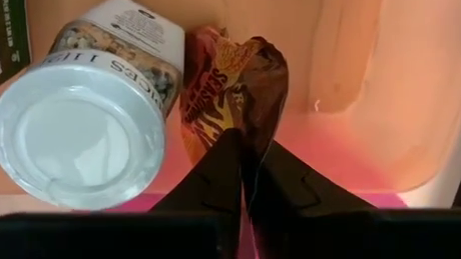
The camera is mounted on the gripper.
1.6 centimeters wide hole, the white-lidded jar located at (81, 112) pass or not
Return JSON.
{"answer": false}
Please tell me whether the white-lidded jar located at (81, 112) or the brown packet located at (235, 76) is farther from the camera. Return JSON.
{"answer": "brown packet"}
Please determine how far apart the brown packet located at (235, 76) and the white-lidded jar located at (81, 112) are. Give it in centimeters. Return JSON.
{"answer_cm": 5.0}
